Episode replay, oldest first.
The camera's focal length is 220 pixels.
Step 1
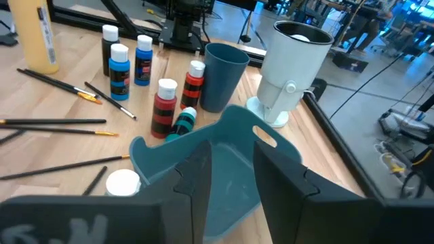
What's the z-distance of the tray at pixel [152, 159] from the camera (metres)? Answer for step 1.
0.29 m.

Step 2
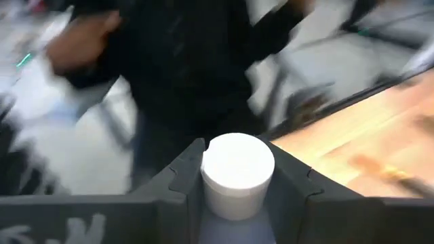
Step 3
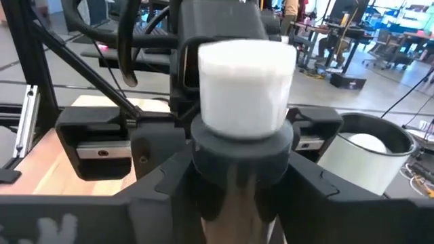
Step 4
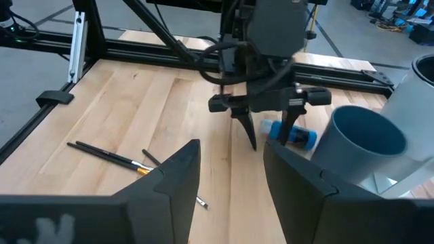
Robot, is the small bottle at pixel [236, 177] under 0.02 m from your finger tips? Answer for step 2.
No.

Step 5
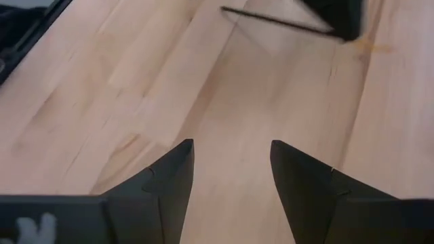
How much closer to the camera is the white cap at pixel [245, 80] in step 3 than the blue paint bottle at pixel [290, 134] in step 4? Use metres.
0.31 m.

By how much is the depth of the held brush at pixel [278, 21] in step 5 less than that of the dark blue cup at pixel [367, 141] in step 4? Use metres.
0.05 m.

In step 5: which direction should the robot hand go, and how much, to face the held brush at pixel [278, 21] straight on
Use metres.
Right 0.06 m, up 0.08 m.

